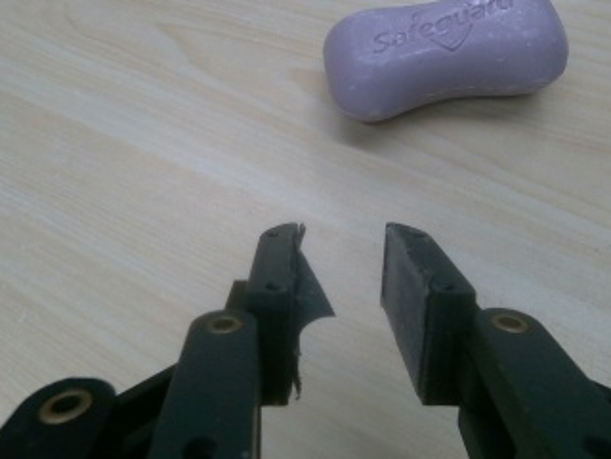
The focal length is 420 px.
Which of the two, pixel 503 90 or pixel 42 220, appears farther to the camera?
pixel 42 220

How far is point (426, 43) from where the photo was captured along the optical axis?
15.2 cm

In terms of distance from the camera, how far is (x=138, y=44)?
0.694 ft

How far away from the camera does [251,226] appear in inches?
6.70

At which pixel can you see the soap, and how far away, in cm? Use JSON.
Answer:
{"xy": [445, 56], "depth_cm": 15.2}

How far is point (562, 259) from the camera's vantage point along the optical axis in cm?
15.0

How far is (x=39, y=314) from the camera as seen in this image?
0.560 feet

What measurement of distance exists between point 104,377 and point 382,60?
0.524 feet

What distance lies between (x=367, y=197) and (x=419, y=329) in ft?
0.31

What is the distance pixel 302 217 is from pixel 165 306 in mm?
65

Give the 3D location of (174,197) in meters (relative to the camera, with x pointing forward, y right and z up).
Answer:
(0.179, -0.057, 0.014)

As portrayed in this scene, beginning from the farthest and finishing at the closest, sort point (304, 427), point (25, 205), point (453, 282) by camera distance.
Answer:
1. point (25, 205)
2. point (304, 427)
3. point (453, 282)

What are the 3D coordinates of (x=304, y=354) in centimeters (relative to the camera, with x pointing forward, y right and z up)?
(15.1, 0.0, -4.6)

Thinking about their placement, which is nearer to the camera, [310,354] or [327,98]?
[310,354]

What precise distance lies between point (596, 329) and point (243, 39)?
192mm

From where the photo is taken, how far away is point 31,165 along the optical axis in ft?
0.64

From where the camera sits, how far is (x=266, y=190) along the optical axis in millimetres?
175

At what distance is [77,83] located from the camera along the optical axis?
20.9cm
